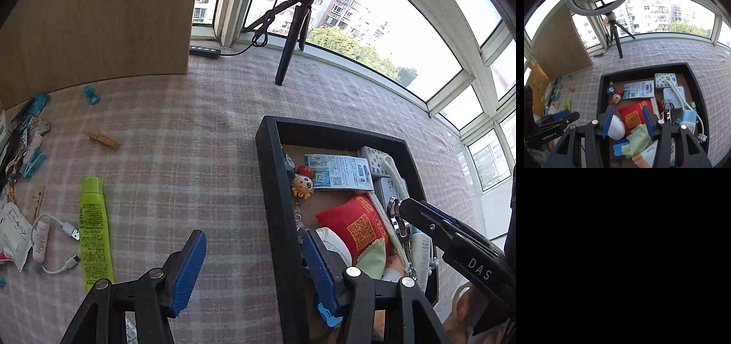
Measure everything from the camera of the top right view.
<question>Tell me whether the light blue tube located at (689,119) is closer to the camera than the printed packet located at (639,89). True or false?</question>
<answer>true</answer>
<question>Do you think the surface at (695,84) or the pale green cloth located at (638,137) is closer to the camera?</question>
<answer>pale green cloth located at (638,137)</answer>
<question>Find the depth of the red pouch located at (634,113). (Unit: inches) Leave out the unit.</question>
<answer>7.4</answer>
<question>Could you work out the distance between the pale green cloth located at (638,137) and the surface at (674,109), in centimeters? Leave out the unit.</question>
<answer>11.8</answer>
